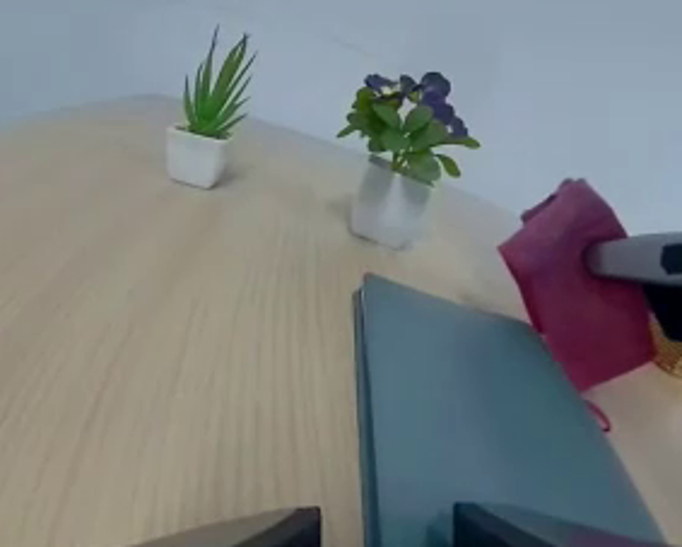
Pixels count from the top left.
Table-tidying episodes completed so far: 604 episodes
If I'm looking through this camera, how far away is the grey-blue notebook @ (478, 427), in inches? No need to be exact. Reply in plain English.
The depth of the grey-blue notebook @ (478, 427) is 6 in.
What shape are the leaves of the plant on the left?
They are long, narrow and pointed.
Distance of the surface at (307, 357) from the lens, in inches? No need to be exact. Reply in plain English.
The distance from the camera to the surface at (307, 357) is 7 in.
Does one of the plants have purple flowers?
Yes, one of the plants has purple flowers.
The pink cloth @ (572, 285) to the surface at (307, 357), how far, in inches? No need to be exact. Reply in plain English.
The surface at (307, 357) lies at a distance from the pink cloth @ (572, 285) of about 8 in.
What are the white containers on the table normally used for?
Holding plants
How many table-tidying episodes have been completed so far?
604 episodes
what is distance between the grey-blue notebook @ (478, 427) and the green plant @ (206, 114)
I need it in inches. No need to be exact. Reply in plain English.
The vector from the grey-blue notebook @ (478, 427) to the green plant @ (206, 114) has a length of 13 in.
